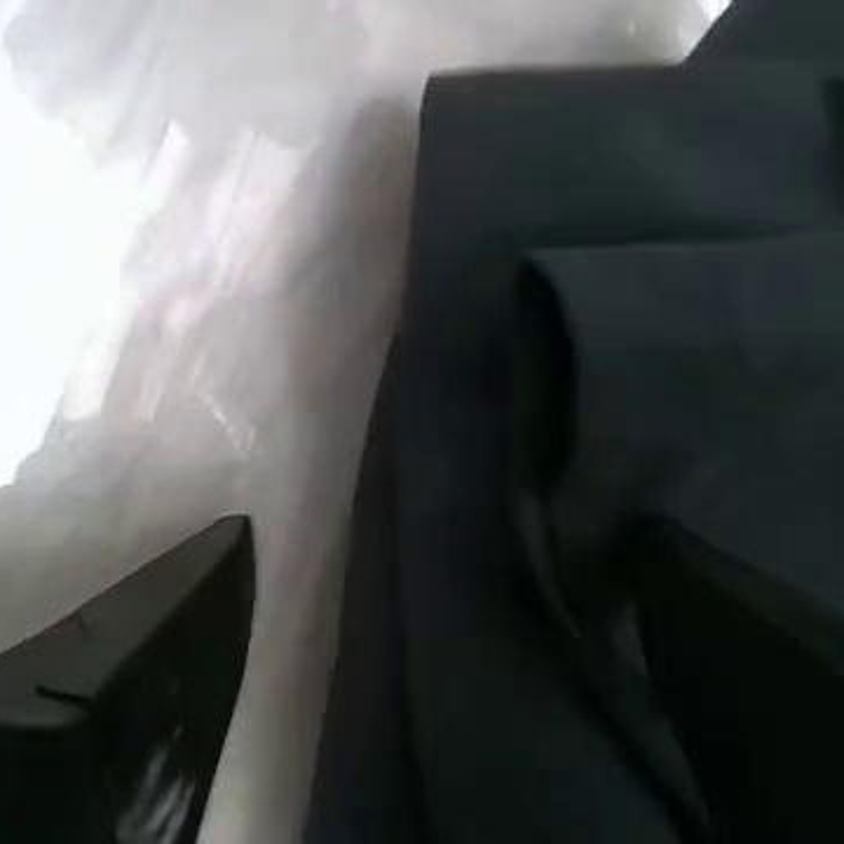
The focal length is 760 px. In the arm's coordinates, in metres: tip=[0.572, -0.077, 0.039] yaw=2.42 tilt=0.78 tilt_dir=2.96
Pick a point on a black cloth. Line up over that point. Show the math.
Black cloth: at (788, 223)
Going straight down, the gripper lands at: (342, 536)
Error right in the picture ≈ 0.067 m
Error up in the picture ≈ 0.056 m
Picture right, in the arm's axes = (cos(yaw), sin(yaw)) = (cos(2.42), sin(2.42)) = (-0.751, 0.661)
Picture up, in the arm's axes = (-sin(yaw), cos(yaw)) = (-0.661, -0.751)
Move = error right × picture right + error up × picture up = 0.067 × (-0.751, 0.661) + 0.056 × (-0.661, -0.751) = (-0.087, 0.002) m
New position = tip + move = (0.572, -0.077) + (-0.087, 0.002) = (0.485, -0.075) m
Distance to move = √((-0.087)² + 0.002²) = 0.087 m
Lined up already (within 0.02 m)? 0.087 ≥ 0.02, so no
